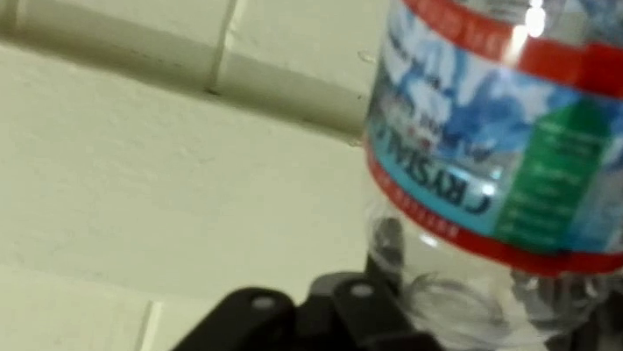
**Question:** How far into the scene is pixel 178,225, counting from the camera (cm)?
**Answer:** Estimated at 28.5 centimetres.

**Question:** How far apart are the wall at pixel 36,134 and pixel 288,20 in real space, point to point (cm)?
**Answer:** Looks like 11.4 centimetres.

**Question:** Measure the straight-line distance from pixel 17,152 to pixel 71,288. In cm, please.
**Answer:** Around 7.2 centimetres.

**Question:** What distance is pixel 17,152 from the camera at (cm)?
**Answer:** Roughly 26.5 centimetres.

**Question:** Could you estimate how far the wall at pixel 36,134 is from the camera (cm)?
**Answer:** The wall at pixel 36,134 sits about 26.4 centimetres away.

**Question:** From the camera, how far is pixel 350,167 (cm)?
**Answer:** It's about 29.2 centimetres away.

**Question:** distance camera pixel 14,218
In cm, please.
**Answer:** 27.3 centimetres, roughly.

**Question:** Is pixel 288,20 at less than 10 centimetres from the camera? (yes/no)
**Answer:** No

